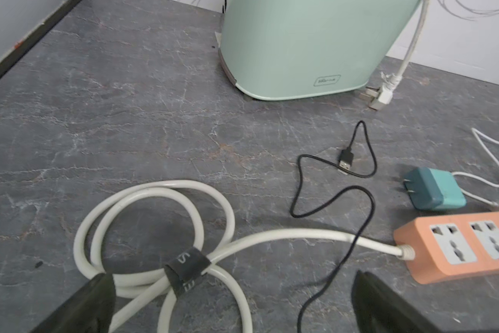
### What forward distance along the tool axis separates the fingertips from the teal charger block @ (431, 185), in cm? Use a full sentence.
In the gripper's forward direction, the gap from the tips to the teal charger block @ (431, 185) measures 16.4 centimeters.

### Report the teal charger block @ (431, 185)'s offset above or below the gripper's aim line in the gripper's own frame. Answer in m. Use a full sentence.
The up/down move of the end effector in its own frame that lines it up with the teal charger block @ (431, 185) is 0.080 meters down.

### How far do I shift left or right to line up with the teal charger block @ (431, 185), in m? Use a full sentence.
The side offset from the fingertips to the teal charger block @ (431, 185) works out to 0.217 meters right.

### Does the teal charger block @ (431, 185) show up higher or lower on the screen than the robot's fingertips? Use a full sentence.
In the frame, the teal charger block @ (431, 185) appears higher than the robot's fingertips.

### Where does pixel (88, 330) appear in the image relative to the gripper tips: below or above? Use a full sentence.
Pixel (88, 330) appears below the gripper tips in the image.

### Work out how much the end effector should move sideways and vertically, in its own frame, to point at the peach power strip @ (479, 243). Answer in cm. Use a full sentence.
The alignment correction needed for the peach power strip @ (479, 243) in the end effector's frame is 23.4 centimeters right and 10.3 centimeters down.

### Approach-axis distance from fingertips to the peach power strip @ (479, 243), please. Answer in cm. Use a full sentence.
To be level with the peach power strip @ (479, 243), the gripper must still advance 11.0 centimeters.

